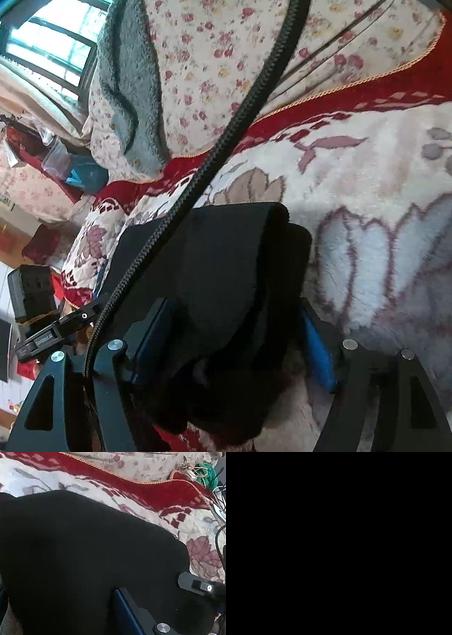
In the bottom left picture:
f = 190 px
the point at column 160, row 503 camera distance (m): 0.551
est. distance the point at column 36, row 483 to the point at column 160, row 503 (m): 0.412
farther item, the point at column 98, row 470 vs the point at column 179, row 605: point at column 98, row 470
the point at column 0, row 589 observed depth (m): 0.094
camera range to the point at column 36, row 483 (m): 0.223
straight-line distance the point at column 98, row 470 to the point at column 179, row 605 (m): 0.369
